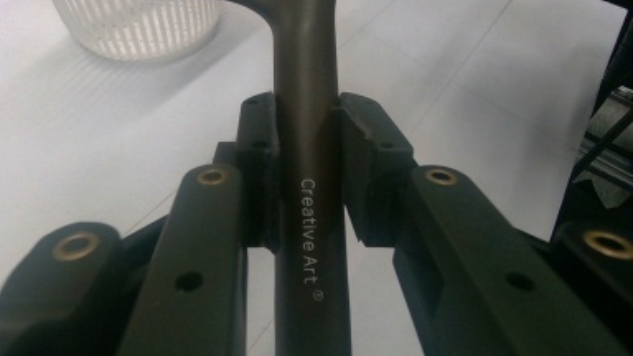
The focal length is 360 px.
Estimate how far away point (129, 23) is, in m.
0.241
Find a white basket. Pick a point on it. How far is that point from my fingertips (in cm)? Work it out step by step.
Where the fingertips would meet: pixel (299, 142), depth ≈ 10.8 cm
White basket: pixel (131, 14), depth ≈ 23.5 cm
Forward = object depth − fingertip depth = 23.5 − 10.8 = 12.7 cm
Right of the fingertips ≈ -10.6 cm
Down from the fingertips ≈ -9.1 cm
Distance = √(forward² + right² + down²) = √(12.7² + (-10.6)² + (-9.1)²) = 18.9 cm
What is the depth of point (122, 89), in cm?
26.0
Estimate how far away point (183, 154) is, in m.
0.235
